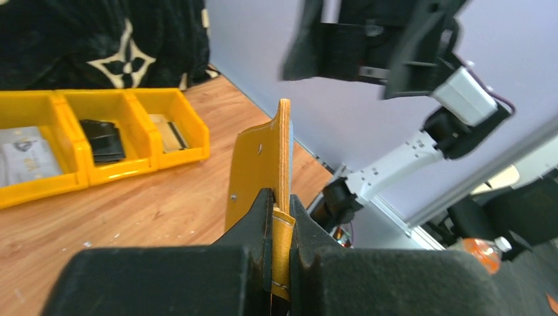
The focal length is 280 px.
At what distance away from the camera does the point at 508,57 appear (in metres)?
0.650

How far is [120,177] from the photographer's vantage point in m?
0.505

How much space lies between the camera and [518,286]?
9.334ft

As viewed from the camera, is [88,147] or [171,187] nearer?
[88,147]

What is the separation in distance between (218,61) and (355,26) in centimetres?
88.5

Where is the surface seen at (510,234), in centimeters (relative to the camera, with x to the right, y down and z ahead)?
(156.8, 51.1, 194.5)

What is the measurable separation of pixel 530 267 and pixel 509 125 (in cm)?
371.5

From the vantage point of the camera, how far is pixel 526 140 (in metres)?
0.695

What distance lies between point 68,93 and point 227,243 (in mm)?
578

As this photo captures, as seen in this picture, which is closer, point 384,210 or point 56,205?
point 56,205

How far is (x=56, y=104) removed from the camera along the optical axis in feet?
1.563

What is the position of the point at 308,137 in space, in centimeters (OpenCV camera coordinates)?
(8.5, -8.1, 100.0)

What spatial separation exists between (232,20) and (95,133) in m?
0.615

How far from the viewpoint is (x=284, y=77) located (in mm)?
220

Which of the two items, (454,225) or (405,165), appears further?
(454,225)

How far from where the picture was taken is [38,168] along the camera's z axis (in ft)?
1.486

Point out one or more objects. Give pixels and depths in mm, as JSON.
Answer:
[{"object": "yellow bin", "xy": [118, 172], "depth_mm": 500}]

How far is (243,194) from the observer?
17.4 cm
